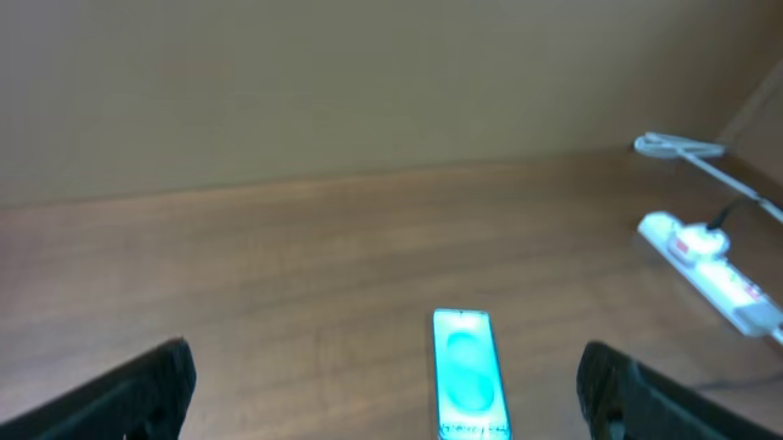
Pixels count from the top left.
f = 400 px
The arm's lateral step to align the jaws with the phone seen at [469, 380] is 3.1 inches to the right.
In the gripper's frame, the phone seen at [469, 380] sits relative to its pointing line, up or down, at 10.0 inches down.
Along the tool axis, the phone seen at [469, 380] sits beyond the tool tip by 8.8 inches.
